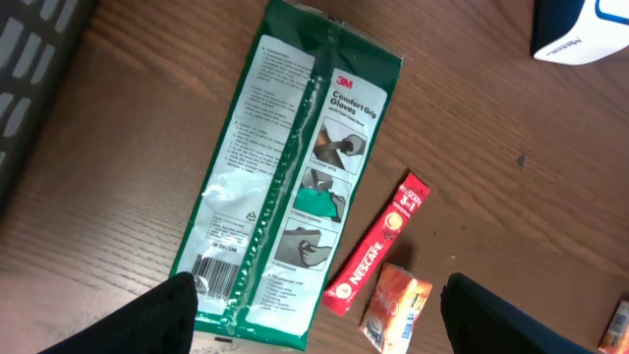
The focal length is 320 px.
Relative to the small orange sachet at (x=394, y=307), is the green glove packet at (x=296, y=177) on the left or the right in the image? left
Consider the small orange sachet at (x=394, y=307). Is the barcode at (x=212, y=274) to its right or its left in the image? left
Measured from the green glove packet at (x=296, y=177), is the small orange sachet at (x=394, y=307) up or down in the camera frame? down
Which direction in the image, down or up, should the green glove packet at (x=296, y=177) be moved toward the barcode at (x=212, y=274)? down
